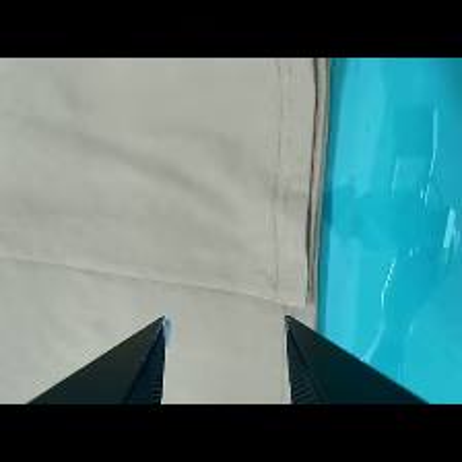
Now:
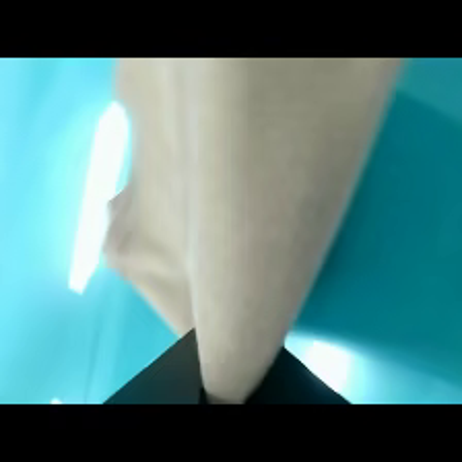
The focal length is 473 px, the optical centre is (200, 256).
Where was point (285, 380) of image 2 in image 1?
on the gripper
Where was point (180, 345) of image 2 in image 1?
on the gripper
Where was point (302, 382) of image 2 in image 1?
on the gripper
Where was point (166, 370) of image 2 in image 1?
on the gripper
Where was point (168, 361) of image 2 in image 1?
on the gripper
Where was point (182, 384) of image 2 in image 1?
on the gripper
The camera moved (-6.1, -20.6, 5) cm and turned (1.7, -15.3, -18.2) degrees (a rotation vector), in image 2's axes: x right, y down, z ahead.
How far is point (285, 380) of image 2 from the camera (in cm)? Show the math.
Same point in image 1: it moves with the camera, so can't triangulate
Depth by eye ≈ 11.7 cm
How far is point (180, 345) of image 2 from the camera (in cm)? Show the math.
Same point in image 1: it moves with the camera, so can't triangulate
Depth by eye ≈ 13.9 cm
